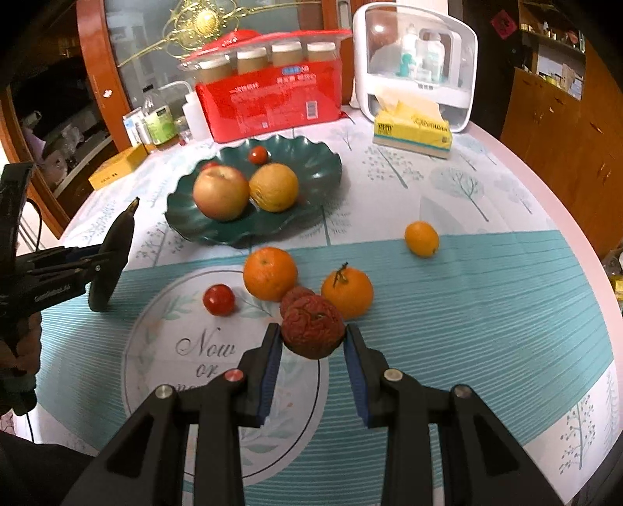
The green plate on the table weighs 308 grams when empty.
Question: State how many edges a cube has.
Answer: A cube has 12 edges.

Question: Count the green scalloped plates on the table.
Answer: There is one green scalloped plate on the table.

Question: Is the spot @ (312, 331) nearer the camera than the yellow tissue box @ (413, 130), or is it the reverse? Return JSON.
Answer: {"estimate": "spot @ (312, 331)"}

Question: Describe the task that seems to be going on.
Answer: A gripper seems to be picking up and sorting fruit on a table.

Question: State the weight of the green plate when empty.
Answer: The green plate weighs 308 grams when empty.

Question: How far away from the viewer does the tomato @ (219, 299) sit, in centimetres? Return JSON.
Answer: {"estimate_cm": 18.3}

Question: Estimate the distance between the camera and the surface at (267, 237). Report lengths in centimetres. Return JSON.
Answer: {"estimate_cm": 24.7}

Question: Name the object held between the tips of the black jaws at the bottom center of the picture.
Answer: It is a wrinkled, reddish-brown round fruit.

